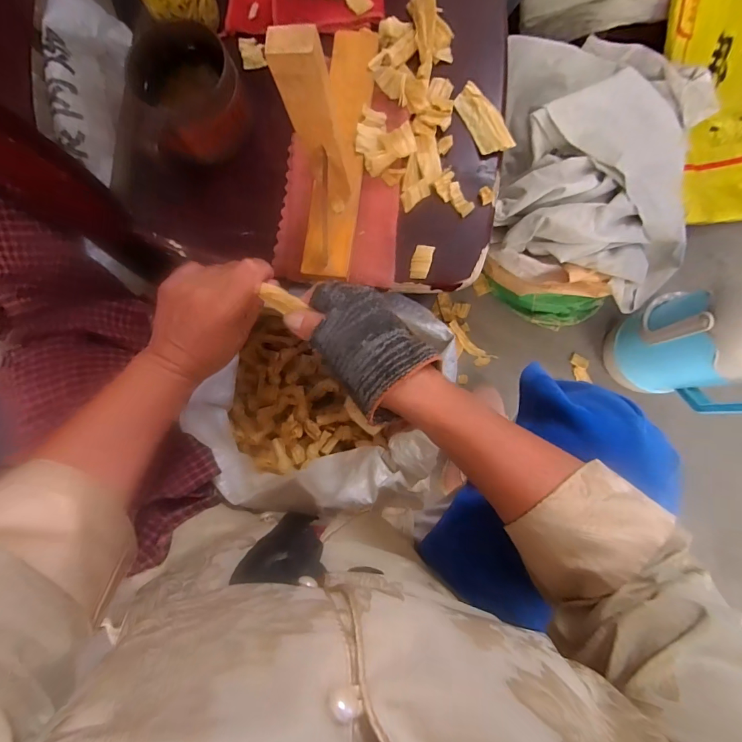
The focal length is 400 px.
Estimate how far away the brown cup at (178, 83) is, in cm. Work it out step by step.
Edge pixels: (188, 19), (189, 161)
Physical span: about 14.0 cm
Span in the image = sqrt((189 - 188)^2 + (161 - 19)^2) = 142 px
Distance = focal length * physical span / span in the image = 400 * 14.0 / 142 = 39.4 cm
